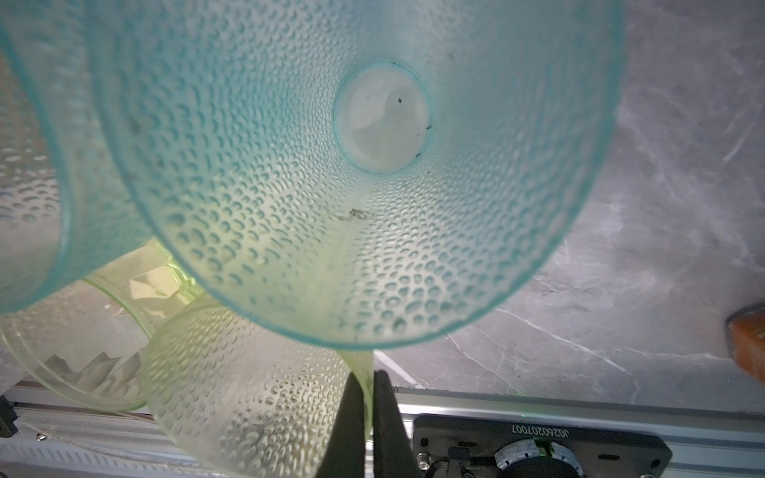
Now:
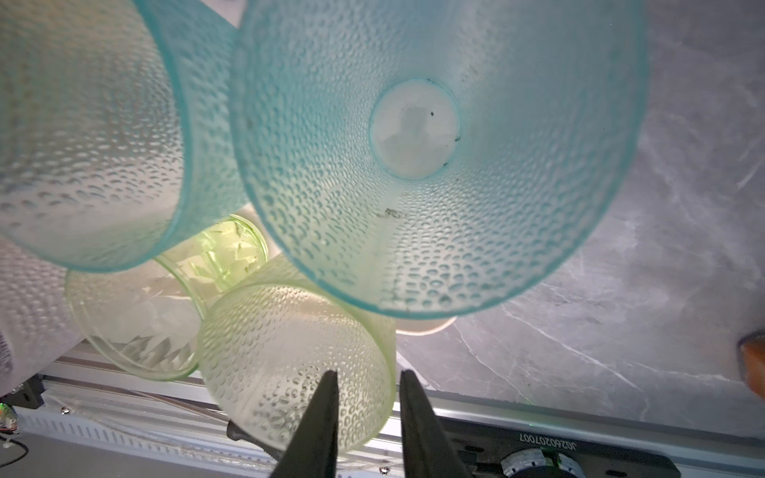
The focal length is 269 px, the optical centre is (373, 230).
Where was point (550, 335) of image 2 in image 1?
[537, 325]
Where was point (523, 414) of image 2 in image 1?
[514, 406]
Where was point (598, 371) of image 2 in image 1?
[587, 358]
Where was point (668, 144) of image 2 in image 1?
[652, 120]
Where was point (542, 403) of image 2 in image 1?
[532, 394]
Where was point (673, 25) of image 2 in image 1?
out of view
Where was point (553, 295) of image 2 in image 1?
[539, 285]
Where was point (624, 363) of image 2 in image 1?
[613, 348]
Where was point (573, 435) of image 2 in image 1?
[566, 423]
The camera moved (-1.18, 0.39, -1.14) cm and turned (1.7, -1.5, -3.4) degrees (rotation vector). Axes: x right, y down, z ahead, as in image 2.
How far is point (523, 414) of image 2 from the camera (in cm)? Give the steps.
Match in image 1: (514, 406)
Lens distortion: small, but non-square pixels can throw off triangulation
Depth by eye ≈ 22.0 cm
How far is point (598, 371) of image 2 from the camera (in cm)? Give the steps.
Match in image 1: (587, 358)
Lens distortion: small, but non-square pixels can throw off triangulation
Depth by eye ≈ 19.7 cm
